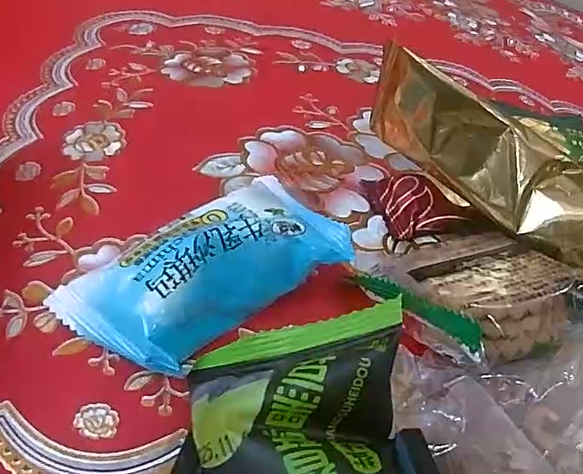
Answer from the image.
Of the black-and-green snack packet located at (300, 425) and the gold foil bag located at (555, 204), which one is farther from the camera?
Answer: The gold foil bag is more distant.
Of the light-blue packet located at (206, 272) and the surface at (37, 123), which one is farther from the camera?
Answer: The surface at (37, 123) is more distant.
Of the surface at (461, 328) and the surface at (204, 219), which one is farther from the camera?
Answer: The surface at (204, 219) is more distant.
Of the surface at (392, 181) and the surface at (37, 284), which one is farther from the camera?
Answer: The surface at (392, 181) is more distant.
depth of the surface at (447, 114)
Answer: Its depth is about 16.5 centimetres.
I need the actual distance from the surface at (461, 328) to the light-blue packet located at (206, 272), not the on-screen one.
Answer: That's roughly 7.0 centimetres.
